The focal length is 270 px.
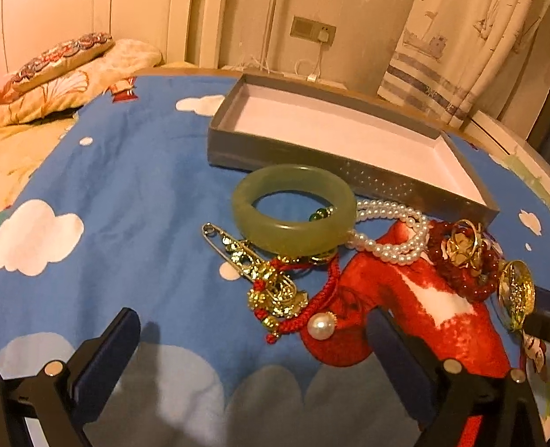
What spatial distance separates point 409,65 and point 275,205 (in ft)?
2.806

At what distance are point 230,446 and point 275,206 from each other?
0.489 ft

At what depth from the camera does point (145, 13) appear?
71.1 centimetres

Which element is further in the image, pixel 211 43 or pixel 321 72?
pixel 321 72

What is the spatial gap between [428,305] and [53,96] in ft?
2.913

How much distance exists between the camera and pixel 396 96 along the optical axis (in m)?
0.783

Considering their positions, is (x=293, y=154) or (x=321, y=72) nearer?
(x=293, y=154)

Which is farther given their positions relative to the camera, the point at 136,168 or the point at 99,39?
the point at 99,39

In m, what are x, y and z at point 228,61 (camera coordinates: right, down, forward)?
(-0.172, -0.652, 0.948)

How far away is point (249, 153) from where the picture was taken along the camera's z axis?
0.197 meters

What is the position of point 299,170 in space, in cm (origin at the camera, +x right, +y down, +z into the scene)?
(1.8, -3.7, 18.8)

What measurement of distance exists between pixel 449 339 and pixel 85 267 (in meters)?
0.223

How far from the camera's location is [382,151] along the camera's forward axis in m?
0.288

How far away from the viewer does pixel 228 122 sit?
249 millimetres

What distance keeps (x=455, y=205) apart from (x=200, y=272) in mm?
222

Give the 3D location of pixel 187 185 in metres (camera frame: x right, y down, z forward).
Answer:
(-0.062, -0.027, 0.186)

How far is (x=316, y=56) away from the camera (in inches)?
37.76

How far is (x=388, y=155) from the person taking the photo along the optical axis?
28.6 centimetres

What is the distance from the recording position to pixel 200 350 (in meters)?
0.112

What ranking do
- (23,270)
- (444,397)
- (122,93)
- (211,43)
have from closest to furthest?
(444,397)
(23,270)
(122,93)
(211,43)

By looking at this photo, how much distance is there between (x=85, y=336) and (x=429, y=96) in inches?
39.75

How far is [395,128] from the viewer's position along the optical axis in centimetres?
33.5

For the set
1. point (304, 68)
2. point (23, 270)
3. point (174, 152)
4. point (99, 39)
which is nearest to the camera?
point (23, 270)
